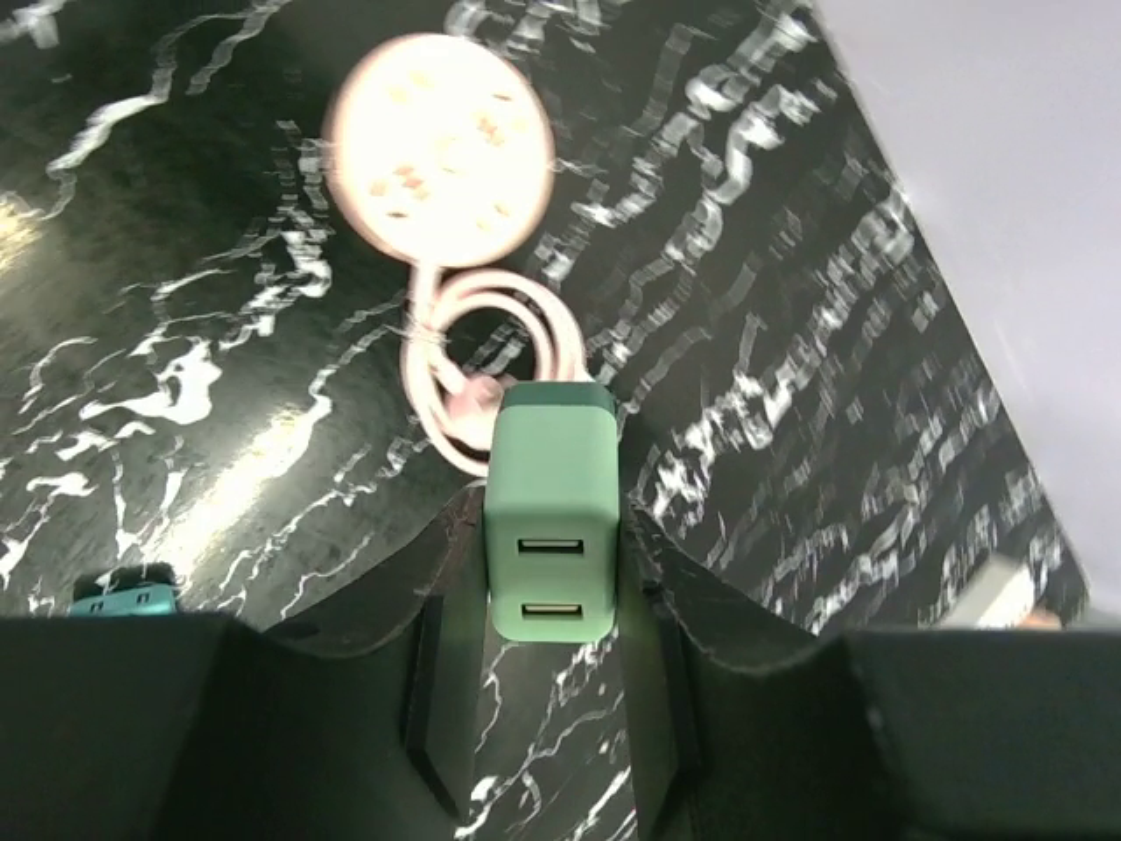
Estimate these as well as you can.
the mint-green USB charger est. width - 1.0 in
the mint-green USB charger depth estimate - 5.0 in
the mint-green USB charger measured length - 2.2 in
